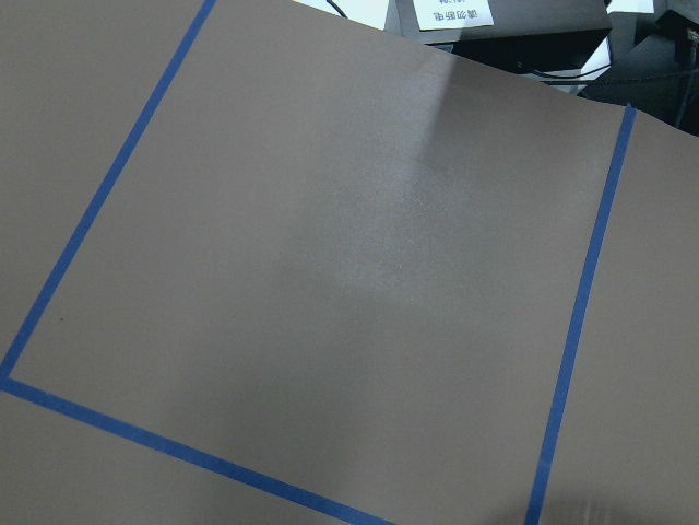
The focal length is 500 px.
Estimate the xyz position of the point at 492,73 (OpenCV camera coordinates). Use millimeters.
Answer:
(132, -173, 467)

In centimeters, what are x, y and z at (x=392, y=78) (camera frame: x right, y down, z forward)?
(3.9, -16.6, 46.0)

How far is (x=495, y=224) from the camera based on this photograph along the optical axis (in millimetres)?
426

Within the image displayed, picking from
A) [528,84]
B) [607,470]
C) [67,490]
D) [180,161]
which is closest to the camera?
[67,490]

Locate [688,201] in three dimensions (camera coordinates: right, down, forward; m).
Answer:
(0.298, -0.052, 0.441)

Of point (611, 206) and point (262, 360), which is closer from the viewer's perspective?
point (262, 360)

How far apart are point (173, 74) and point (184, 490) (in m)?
0.343

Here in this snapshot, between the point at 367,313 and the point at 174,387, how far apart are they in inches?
6.14

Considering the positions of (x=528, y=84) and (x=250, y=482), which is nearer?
(x=250, y=482)

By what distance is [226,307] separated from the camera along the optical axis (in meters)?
0.394

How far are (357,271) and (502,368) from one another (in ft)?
0.447

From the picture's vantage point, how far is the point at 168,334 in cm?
38.6

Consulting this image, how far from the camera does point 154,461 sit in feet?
1.182

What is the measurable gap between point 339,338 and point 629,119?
33.2cm

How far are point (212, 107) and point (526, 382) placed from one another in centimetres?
34.8

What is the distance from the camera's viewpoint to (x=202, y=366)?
0.380 m

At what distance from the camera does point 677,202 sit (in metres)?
0.440

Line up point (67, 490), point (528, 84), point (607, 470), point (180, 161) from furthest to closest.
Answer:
point (528, 84)
point (180, 161)
point (607, 470)
point (67, 490)

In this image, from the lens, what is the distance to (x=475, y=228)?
1.390 ft

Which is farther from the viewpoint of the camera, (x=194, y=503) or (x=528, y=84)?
(x=528, y=84)

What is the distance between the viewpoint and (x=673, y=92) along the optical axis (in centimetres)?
54.0

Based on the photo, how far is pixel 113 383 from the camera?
373mm

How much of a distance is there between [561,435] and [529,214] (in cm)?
17.9
